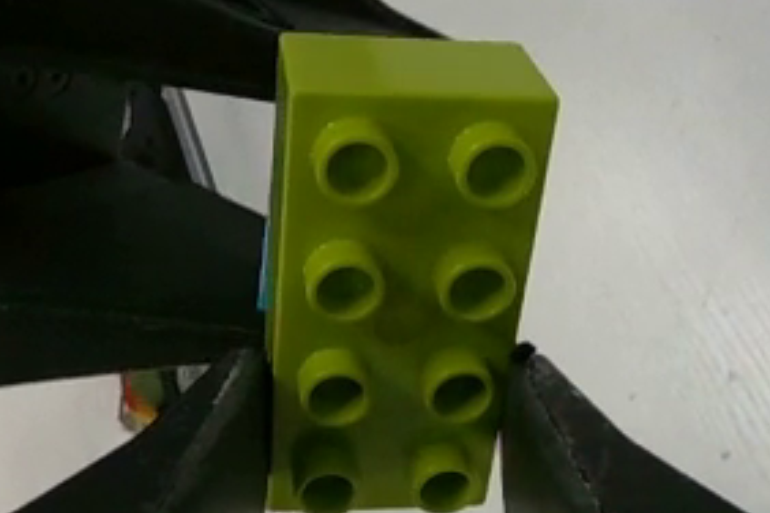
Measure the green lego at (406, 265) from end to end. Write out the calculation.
Physical size ≈ 6.3 cm
Edges: (393, 505), (420, 42)
Size in pixels = sqrt((420 - 393)^2 + (505 - 42)^2) = 464 px
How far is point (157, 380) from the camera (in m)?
0.577
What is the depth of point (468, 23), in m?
0.446
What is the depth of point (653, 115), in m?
0.375
